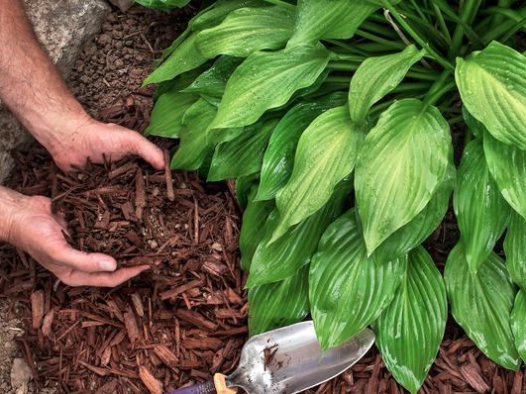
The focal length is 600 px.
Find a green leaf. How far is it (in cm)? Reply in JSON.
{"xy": [400, 166], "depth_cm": 59.4}
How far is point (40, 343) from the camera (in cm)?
78.0
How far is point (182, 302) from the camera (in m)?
0.781
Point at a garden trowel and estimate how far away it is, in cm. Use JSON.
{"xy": [264, 370], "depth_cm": 72.6}
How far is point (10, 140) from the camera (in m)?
0.841
